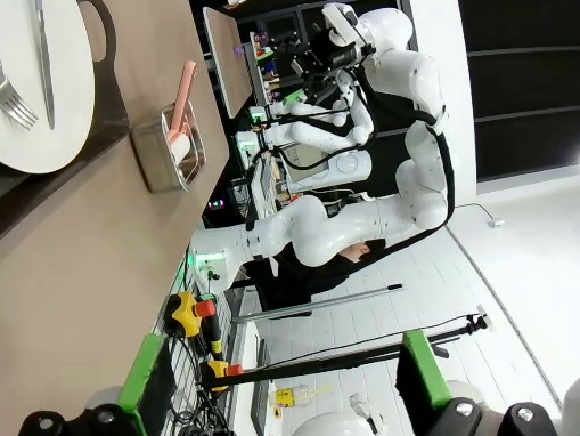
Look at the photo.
Give me the depth of the spot at pixel 117,344. Use centimetres. Round it. Answer in a sentence.
Measured from the camera, the spot at pixel 117,344 is 41 centimeters away.
i need the depth for the spot at pixel 515,39
Use centimetres. Round it. Answer in a sentence.
The spot at pixel 515,39 lies at roughly 415 centimeters from the camera.
Say whether the spot at pixel 558,37 is located less than 700 centimeters from the camera that shot this. Return a boolean.
true
distance from camera to the spot at pixel 300,18 (centimetres)? Round it. Answer in a sentence.
The spot at pixel 300,18 has a depth from the camera of 442 centimeters.
